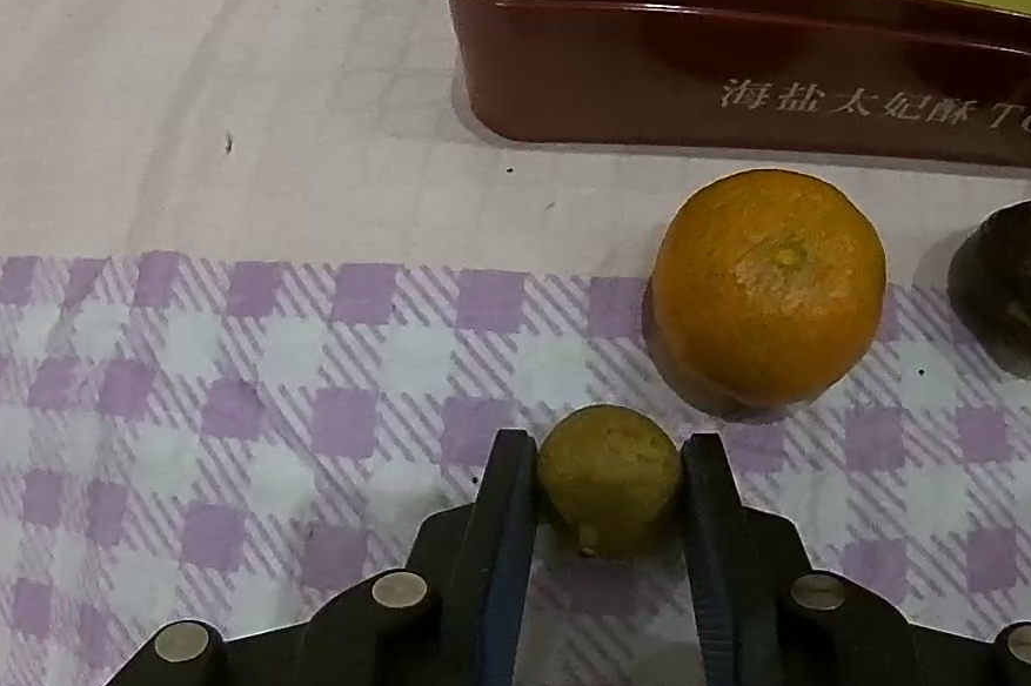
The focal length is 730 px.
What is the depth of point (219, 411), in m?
0.129
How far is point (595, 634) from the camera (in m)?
0.117
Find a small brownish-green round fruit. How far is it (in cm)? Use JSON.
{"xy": [608, 495], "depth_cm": 10.4}
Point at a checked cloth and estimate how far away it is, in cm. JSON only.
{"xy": [14, 410], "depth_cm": 12.6}
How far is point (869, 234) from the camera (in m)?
0.120
